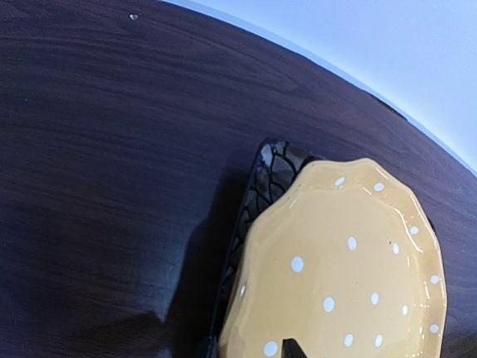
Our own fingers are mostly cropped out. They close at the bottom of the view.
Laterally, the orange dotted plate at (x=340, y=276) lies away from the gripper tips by 5.0 centimetres to the right.
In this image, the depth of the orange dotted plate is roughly 14.4 centimetres.
